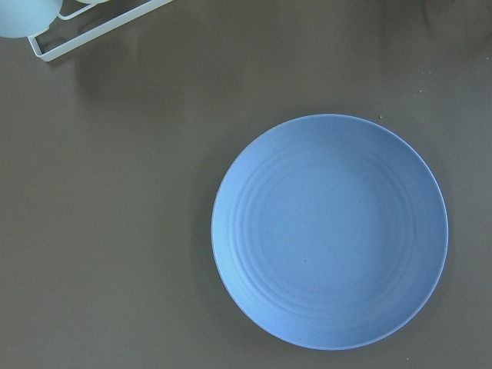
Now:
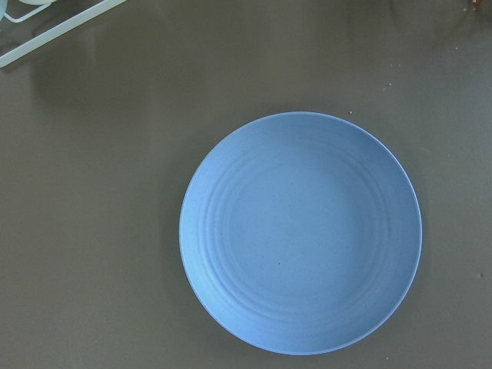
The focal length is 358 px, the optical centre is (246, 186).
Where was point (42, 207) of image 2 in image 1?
[80, 196]
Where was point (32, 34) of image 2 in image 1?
[78, 32]
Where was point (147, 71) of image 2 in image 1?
[186, 71]
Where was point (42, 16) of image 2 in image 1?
[88, 15]
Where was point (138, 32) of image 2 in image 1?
[179, 33]
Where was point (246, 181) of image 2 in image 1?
[276, 179]
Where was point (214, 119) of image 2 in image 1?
[248, 118]
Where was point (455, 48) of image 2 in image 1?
[486, 58]
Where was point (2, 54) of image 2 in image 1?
[49, 50]
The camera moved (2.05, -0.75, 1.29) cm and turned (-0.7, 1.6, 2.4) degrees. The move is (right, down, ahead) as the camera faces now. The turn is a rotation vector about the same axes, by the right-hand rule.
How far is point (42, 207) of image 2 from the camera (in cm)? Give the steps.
Match in image 1: (80, 196)
Lens distortion: small
Corrected for the turn = (80, 196) rotated by (0.7, -1.6, -2.4) degrees = (68, 199)
Shift in x = 68 - 42 = 26 px
Pixels from centre = 68 - 246 = -178 px
Depth = (focal length * move right - pixels from centre * move ahead) / shift = (358 * 2.05 - (-178) * 1.29) / 26 = (733.9 - (-229.62)) / 26 = 963.52 / 26 = 37.1 cm
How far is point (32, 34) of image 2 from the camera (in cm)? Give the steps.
Match in image 1: (78, 32)
Lens distortion: small
Corrected for the turn = (78, 32) rotated by (0.7, -1.6, -2.4) degrees = (58, 32)
Shift in x = 58 - 32 = 26 px
Pixels from centre = 58 - 246 = -188 px
Depth = (focal length * move right - pixels from centre * move ahead) / shift = (358 * 2.05 - (-188) * 1.29) / 26 = (733.9 - (-242.52)) / 26 = 976.42 / 26 = 37.6 cm
